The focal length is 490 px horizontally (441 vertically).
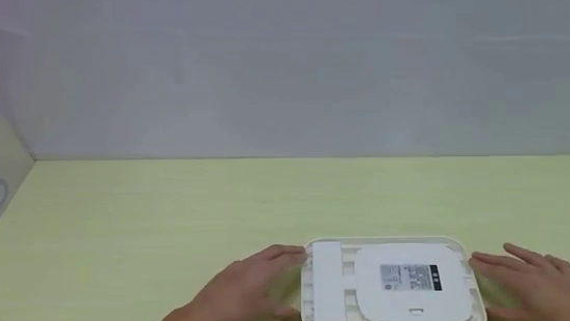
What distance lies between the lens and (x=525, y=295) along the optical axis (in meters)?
0.475

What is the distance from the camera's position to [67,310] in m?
0.583

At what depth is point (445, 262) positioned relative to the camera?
56.4cm

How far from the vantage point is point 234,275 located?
508mm

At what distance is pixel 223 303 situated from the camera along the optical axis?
46.1cm

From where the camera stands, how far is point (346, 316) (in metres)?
0.513

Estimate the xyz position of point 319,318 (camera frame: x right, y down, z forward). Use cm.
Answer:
(3.7, 18.7, 51.2)

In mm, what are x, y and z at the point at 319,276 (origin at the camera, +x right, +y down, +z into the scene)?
(40, 148, 554)

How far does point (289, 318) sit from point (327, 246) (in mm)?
123

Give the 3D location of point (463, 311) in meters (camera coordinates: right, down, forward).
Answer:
(0.192, 0.178, 0.507)

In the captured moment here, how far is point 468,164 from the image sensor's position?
693 millimetres

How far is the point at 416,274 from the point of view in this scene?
551mm

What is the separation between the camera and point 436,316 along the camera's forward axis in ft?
1.652
